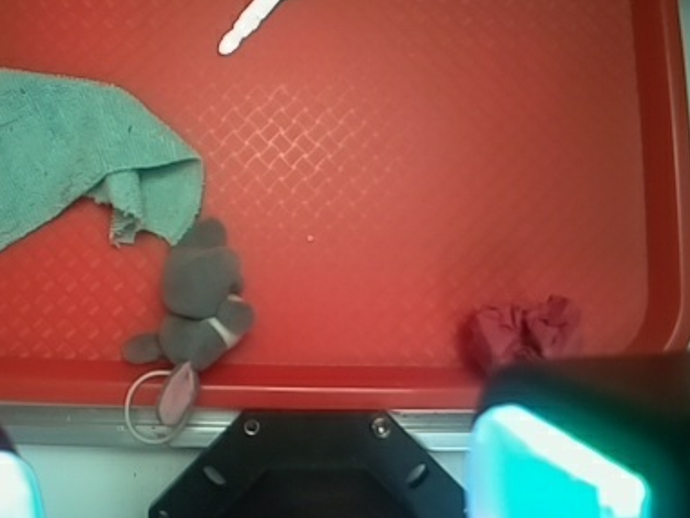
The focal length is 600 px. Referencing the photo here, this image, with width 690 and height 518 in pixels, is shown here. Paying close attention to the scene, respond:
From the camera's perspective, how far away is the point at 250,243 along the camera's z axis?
0.285 meters

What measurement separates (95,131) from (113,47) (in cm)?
5.0

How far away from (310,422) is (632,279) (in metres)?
0.176

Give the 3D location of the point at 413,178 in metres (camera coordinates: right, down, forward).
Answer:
(0.034, -0.039, 0.299)

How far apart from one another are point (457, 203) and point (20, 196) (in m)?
0.212

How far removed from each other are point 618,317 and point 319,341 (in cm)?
14.9

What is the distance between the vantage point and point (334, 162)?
0.293 meters

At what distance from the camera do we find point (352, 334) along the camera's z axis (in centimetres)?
29.1

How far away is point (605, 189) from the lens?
1.031ft

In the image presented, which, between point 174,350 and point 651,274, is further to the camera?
point 651,274

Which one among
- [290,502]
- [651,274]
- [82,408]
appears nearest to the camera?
[290,502]

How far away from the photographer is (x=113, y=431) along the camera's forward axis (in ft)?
0.891

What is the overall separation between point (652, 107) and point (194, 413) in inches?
10.81

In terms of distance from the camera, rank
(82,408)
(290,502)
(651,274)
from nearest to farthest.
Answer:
(290,502), (82,408), (651,274)

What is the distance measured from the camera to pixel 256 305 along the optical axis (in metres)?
0.284

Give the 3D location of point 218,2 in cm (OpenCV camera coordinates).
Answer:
(-6.2, -12.8, 28.9)

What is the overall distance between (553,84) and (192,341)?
0.220 m

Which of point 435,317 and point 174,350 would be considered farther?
point 435,317

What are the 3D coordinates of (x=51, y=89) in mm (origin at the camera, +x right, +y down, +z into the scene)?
(-138, -81, 265)

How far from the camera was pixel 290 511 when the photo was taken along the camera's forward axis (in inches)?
8.72

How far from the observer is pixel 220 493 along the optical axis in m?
0.261

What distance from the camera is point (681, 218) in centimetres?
30.8
